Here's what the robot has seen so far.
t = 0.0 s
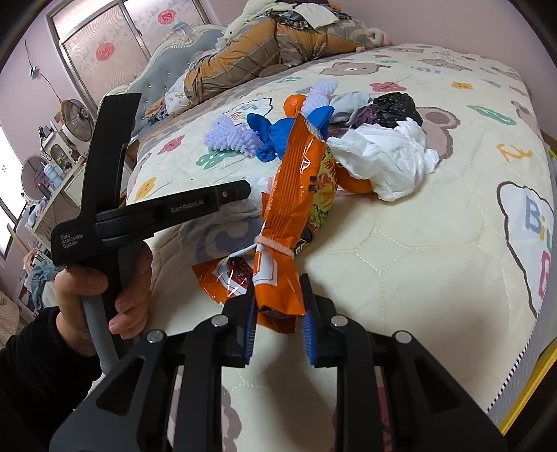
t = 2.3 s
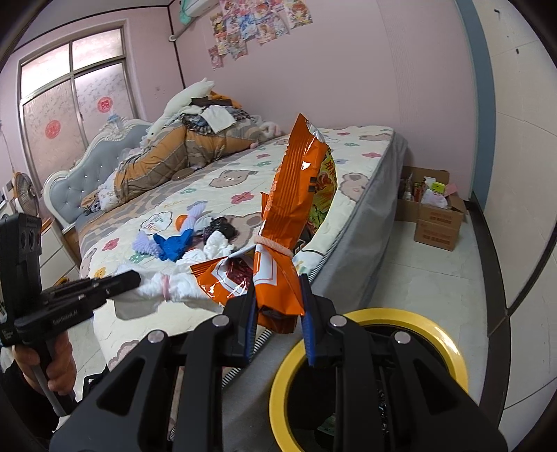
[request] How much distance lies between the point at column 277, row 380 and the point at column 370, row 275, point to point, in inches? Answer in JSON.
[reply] {"value_in": 19.2}
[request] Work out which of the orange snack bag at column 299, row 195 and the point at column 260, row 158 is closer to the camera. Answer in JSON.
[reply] {"value": "orange snack bag at column 299, row 195"}
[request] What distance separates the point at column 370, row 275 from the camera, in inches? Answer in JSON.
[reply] {"value_in": 24.5}
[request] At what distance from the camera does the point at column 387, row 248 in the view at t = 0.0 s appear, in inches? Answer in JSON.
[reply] {"value_in": 5.2}
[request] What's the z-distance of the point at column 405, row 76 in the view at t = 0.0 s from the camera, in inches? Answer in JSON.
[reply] {"value_in": 14.6}
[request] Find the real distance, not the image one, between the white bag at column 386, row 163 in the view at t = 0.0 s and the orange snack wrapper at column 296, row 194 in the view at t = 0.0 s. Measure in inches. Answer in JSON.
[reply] {"value_in": 2.7}
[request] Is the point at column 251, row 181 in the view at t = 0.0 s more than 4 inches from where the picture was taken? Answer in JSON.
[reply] {"value": true}
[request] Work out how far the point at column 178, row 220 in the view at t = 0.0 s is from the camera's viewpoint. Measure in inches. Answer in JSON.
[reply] {"value_in": 4.9}
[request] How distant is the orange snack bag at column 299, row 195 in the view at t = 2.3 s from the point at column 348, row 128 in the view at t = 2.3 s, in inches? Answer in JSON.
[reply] {"value_in": 62.4}
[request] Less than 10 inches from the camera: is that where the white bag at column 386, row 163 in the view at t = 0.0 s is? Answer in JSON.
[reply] {"value": true}
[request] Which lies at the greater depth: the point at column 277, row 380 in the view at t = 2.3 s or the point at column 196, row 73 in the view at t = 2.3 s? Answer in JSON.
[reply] {"value": "point at column 196, row 73 in the view at t = 2.3 s"}
